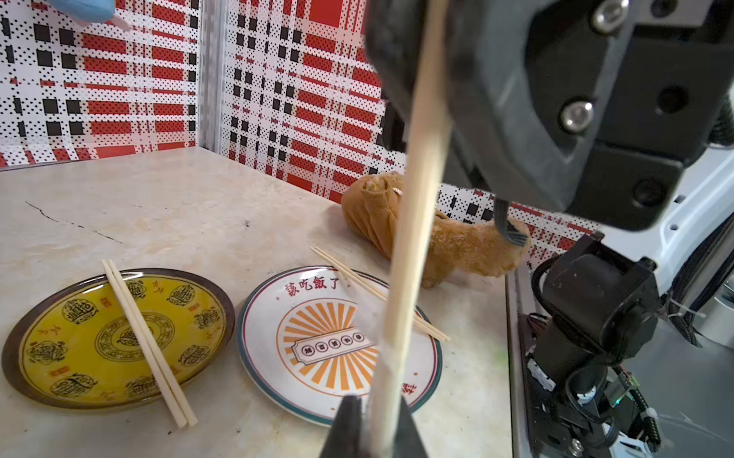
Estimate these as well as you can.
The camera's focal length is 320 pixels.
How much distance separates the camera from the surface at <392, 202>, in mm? About 460 mm
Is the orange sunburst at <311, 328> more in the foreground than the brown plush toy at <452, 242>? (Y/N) Y
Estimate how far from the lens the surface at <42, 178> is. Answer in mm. About 462 mm
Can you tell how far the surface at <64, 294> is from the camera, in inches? About 11.1 in
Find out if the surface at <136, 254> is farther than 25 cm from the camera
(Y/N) Y
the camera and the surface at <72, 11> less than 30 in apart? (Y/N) Y
